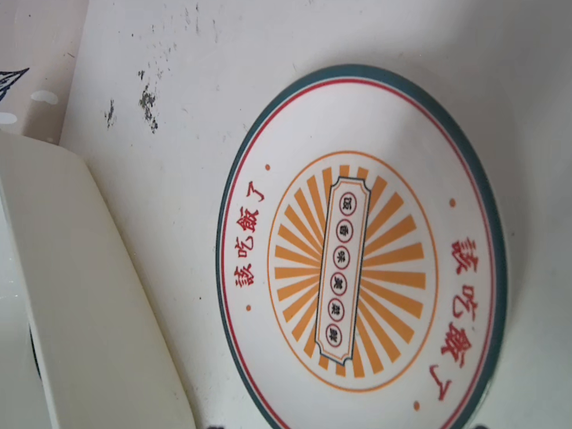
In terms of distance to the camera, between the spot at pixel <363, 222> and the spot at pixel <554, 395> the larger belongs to the spot at pixel <363, 222>.
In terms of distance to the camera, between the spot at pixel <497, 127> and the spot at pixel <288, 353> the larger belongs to the spot at pixel <288, 353>.
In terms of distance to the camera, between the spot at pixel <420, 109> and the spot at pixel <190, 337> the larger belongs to the spot at pixel <190, 337>.
